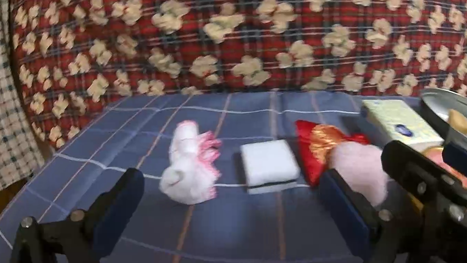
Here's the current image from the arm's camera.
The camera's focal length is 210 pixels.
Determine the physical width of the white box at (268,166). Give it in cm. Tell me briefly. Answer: About 5.8 cm across.
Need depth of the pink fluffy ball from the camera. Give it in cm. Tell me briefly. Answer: Looks like 17.5 cm.
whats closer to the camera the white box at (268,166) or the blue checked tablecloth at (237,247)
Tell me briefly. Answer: That's the blue checked tablecloth.
